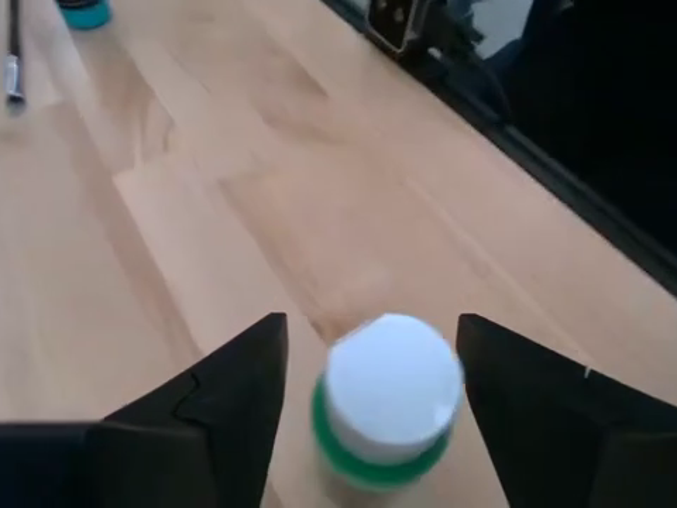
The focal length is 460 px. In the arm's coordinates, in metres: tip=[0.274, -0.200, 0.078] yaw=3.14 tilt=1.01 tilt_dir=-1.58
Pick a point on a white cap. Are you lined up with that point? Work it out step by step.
White cap: pixel (416, 360)
Going straight down, the gripper lands at: (360, 440)
Offset right in the picture ≈ 0.006 m
Offset up in the picture ≈ -0.013 m (as if seen from straight overhead; perspective puts the point's pixel above the landing spot)
Picture right, in the arm's axes = (cos(yaw), sin(yaw)) = (cos(3.14), sin(3.14)) = (-1.000, 0.002)
Picture up, in the arm's axes = (-sin(yaw), cos(yaw)) = (-0.002, -1.000)
Move = offset right × picture right + offset up × picture up = 0.006 × (-1.000, 0.002) + (-0.013) × (-0.002, -1.000) = (-0.006, 0.013) m
Goal = tip + move = (0.274, -0.200) + (-0.006, 0.013) = (0.268, -0.187) m
Distance to move = √((-0.006)² + 0.013²) = 0.014 m
Lined up (within 0.02 m)? 0.014 < 0.02, so yes
